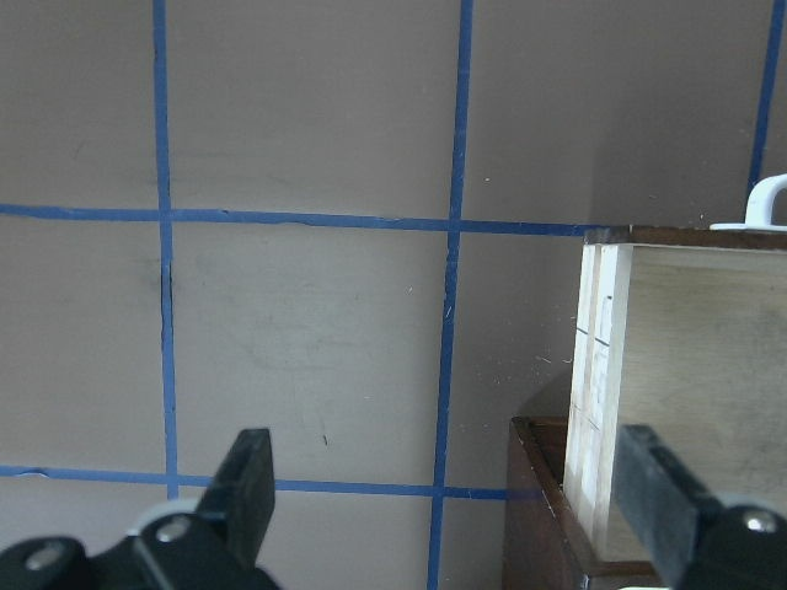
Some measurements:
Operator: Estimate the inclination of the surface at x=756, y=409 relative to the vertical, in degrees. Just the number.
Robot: 84
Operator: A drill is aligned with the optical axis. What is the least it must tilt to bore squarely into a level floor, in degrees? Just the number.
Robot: 10
